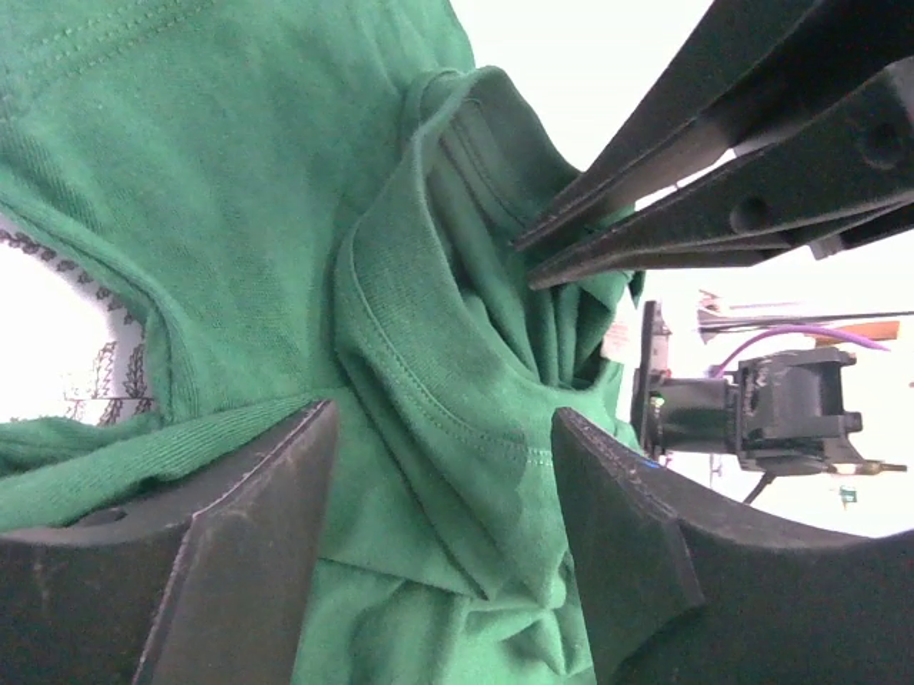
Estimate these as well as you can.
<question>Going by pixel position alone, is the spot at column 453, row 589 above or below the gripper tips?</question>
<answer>below</answer>
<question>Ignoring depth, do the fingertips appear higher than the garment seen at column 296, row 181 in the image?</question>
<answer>no</answer>
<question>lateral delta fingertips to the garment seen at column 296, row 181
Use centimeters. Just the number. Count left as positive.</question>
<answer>3.9</answer>
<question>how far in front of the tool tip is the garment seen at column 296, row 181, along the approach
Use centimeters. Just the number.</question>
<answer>4.9</answer>
